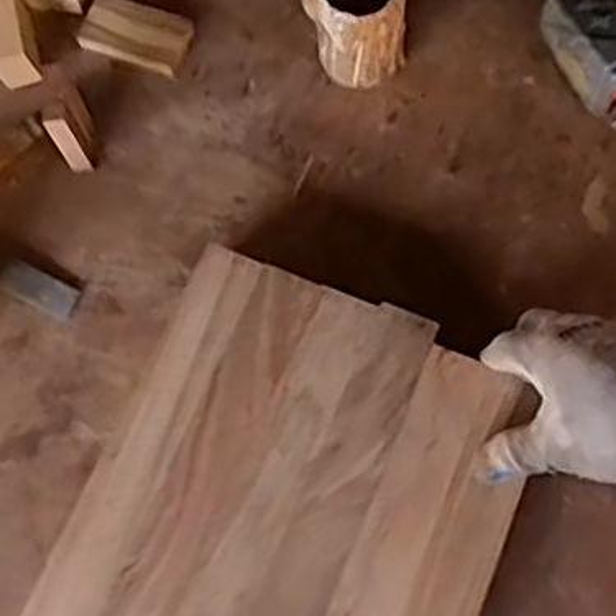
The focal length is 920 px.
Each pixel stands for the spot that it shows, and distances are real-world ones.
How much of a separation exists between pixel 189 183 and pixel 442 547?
321mm

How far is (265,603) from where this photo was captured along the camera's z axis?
573 millimetres

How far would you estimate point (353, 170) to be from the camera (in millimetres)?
692

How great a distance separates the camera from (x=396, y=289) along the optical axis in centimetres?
67.1

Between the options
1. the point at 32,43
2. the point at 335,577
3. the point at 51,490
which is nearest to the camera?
the point at 335,577

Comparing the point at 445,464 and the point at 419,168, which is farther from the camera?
the point at 419,168

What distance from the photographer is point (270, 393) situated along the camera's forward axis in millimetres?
609

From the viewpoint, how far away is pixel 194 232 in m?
0.686

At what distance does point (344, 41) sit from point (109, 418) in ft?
1.035

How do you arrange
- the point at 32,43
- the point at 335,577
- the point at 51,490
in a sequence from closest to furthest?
1. the point at 335,577
2. the point at 51,490
3. the point at 32,43

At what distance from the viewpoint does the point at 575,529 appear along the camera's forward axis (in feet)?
1.994

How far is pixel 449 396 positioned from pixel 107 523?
0.231 m

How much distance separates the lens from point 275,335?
0.619 metres

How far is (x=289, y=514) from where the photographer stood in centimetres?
58.6

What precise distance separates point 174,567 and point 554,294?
0.317 m

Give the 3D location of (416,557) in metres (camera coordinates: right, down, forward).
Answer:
(0.067, 0.154, 0.577)

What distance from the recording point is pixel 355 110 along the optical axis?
70.4cm

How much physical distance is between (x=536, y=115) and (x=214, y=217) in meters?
0.261

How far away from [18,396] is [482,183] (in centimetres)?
37.1

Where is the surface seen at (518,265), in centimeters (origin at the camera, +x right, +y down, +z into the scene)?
(15.3, -3.1, 66.4)

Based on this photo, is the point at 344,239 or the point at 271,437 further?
the point at 344,239

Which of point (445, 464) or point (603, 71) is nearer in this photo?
point (445, 464)

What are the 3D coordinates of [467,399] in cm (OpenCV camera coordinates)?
(10.3, 5.9, 59.7)
